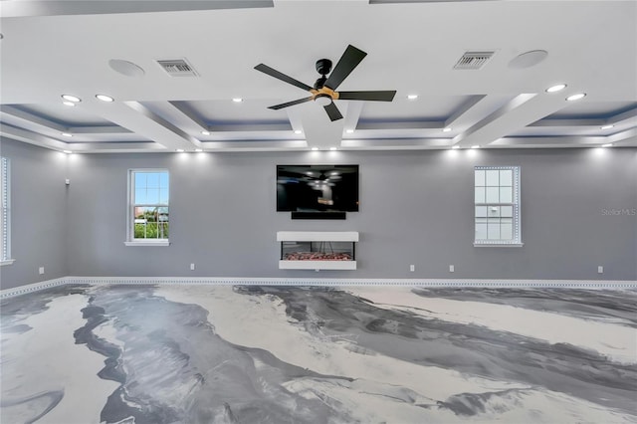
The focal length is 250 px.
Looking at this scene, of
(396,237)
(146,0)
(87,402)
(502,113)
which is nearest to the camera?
(146,0)

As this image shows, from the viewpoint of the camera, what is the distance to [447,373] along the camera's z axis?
2287 mm

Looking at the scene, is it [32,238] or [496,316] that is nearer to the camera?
[496,316]

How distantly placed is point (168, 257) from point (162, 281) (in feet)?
1.63

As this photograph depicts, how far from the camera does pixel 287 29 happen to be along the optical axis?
1.69 metres

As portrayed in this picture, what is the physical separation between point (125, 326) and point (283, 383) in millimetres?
2365

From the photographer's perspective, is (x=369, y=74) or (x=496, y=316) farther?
(x=496, y=316)

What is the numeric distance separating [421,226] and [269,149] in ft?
11.1

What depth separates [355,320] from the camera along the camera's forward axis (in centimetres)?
337

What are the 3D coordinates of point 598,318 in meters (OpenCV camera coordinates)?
(3.85, 1.47, 3.47)

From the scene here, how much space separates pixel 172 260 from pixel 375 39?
5297 mm

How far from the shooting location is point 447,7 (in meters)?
1.53

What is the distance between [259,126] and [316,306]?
3.11 meters

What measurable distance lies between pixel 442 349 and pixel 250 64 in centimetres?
334

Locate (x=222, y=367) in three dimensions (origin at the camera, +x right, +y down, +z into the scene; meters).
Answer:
(-0.89, 1.45, 2.35)

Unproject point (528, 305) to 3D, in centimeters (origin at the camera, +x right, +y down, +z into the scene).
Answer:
(329, 146, 396)

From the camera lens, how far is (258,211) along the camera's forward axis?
519 centimetres

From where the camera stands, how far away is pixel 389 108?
3703 mm

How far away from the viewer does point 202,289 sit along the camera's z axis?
15.7ft

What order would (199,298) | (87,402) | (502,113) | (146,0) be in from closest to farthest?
(146,0), (87,402), (502,113), (199,298)

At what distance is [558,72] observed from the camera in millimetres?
2232

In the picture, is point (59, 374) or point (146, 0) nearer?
point (146, 0)

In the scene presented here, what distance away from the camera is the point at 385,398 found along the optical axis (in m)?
1.96
